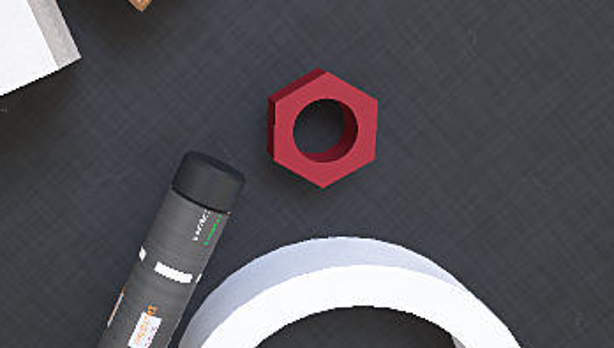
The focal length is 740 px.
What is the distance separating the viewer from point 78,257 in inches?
7.88

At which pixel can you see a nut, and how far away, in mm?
(344,149), 198 mm

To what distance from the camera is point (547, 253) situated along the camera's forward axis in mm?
226

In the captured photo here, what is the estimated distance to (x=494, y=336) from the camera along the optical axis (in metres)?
0.201

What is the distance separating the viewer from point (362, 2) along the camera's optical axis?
20.1 centimetres

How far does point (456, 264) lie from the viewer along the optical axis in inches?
8.72

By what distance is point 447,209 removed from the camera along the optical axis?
0.714ft

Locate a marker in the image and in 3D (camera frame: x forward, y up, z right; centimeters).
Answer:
(156,294), at (18.8, -3.2, -3.9)

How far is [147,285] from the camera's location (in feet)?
0.619

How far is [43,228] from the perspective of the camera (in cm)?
19.7
